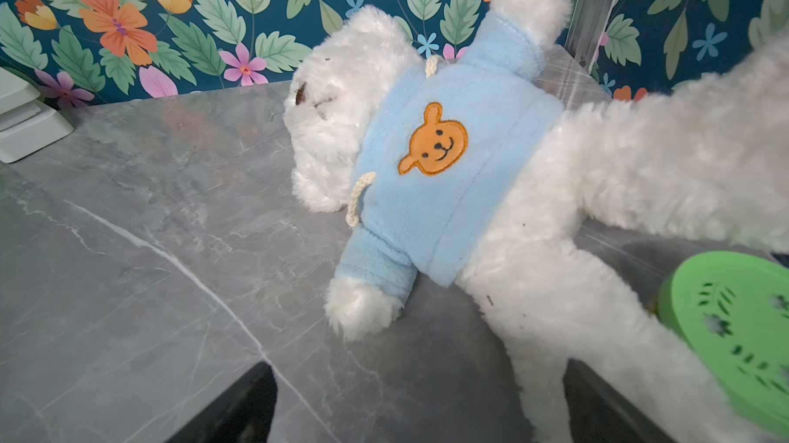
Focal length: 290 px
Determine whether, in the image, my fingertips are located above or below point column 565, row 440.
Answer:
above
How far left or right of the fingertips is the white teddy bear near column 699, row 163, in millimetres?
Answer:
112 millimetres to the right
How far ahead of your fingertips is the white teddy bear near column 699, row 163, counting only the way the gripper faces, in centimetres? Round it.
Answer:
5 centimetres
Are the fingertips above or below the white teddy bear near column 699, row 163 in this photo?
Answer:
below
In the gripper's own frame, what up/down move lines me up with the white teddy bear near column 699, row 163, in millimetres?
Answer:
52 millimetres up
